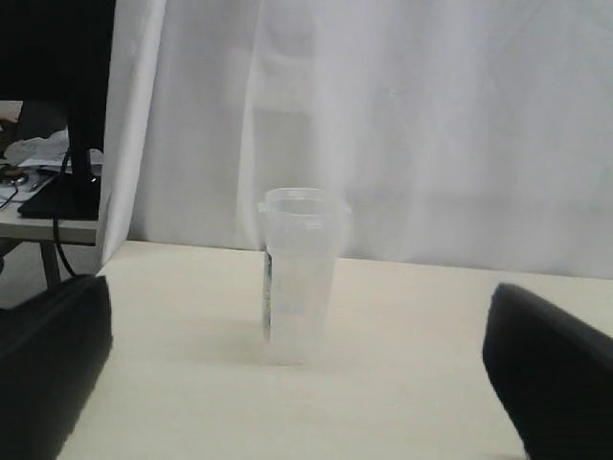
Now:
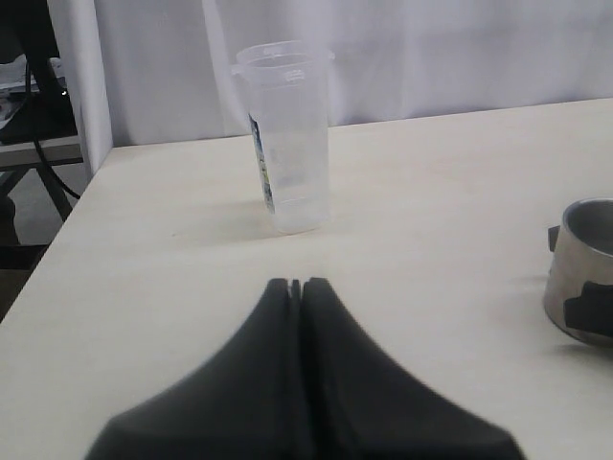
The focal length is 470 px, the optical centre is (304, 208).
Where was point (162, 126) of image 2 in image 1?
[178, 228]
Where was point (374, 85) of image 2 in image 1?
[380, 227]
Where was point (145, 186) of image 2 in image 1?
[149, 286]
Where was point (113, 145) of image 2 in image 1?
[127, 238]
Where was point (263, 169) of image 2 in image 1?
[268, 298]
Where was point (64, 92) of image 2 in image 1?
[94, 179]
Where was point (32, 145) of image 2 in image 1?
[49, 223]
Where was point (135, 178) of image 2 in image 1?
[141, 276]
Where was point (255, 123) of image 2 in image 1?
[269, 256]
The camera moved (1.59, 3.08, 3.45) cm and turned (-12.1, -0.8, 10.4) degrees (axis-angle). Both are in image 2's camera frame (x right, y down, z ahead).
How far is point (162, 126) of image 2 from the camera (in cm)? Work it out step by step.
In image 1: (178, 228)
Lens distortion: small
With the camera's turn undone = (178, 228) rotated by (12.1, 0.8, -10.4) degrees = (181, 151)
Shift in y = 151 - 126 = 25 px
Pixels from centre = 151 - 208 = -57 px
Depth = (focal length * move down - pixels from centre * move ahead) / shift = (470 * 3.08 - (-57) * 3.45) / 25 = (1447.6 - (-196.65)) / 25 = 1644.25 / 25 = 65.8 cm
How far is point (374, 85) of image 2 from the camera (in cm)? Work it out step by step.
In image 1: (380, 227)
Lens distortion: small
With the camera's turn undone = (380, 227) rotated by (12.1, 0.8, -10.4) degrees = (381, 112)
Shift in y = 112 - 85 = 27 px
Pixels from centre = 112 - 208 = -96 px
Depth = (focal length * move down - pixels from centre * move ahead) / shift = (470 * 3.08 - (-96) * 3.45) / 27 = (1447.6 - (-331.2)) / 27 = 1778.8 / 27 = 65.9 cm
